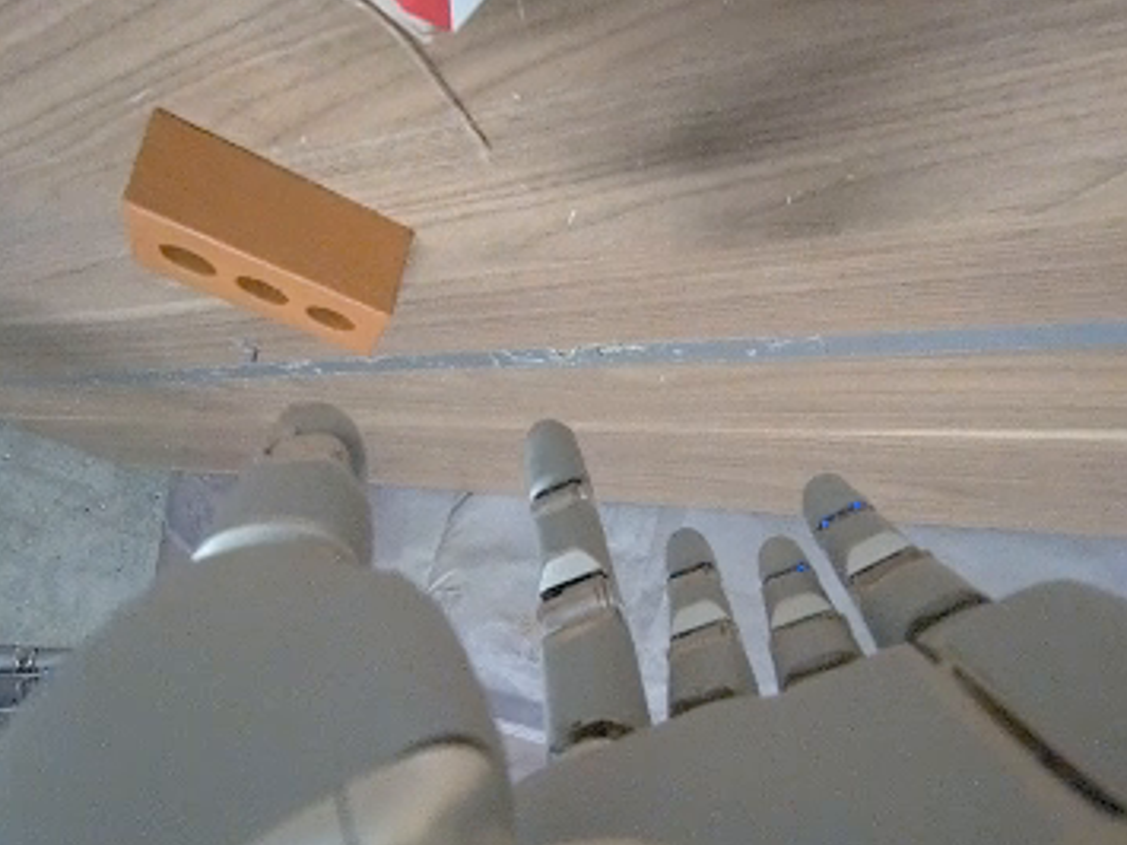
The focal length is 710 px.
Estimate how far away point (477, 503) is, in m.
0.73
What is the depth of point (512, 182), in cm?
26.2
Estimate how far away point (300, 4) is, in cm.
20.7
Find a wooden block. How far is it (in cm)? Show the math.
Position in the image: (255, 236)
Opposite edges: (230, 303), (292, 173)
Span in the image = √((292 - 230)² + (303 - 173)²) = 144 px
Real span ≈ 5.8 cm
Depth = focal length × real span / span in the image = 710 × 5.8 / 144 = 28.6 cm
